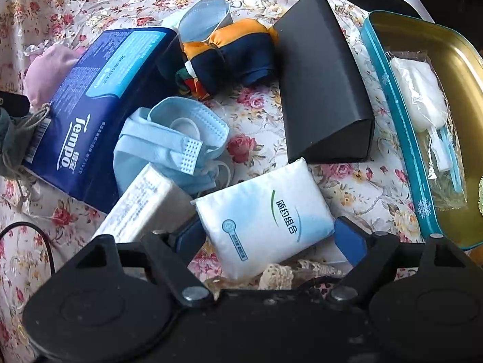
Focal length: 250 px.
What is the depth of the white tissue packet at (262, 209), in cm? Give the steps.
Physical size: about 4.7 cm
Edges: (249, 180), (285, 259)
Size in pixels = sqrt((285 - 249)^2 + (259 - 180)^2) = 87 px
Distance = focal length * physical size / size in pixels = 250 * 4.7 / 87 = 13.5 cm
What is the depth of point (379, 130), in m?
0.212
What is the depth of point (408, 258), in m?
0.085
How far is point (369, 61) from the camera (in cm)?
25.8
